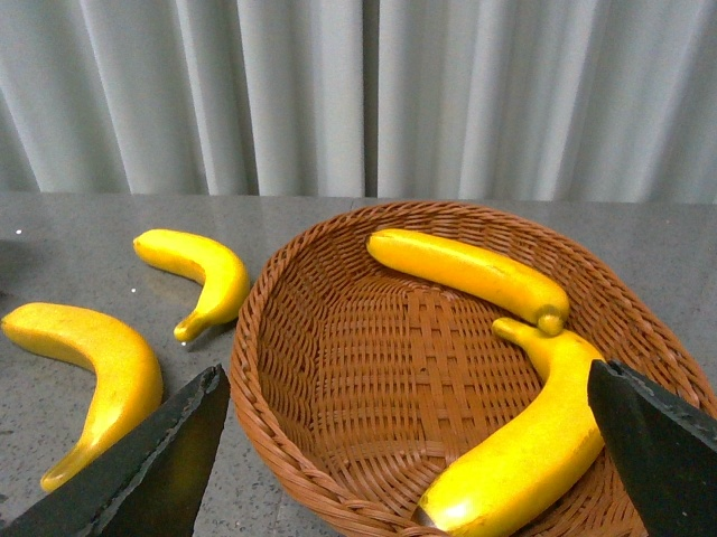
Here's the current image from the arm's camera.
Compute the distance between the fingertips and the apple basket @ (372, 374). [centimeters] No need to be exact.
It's 21 cm.

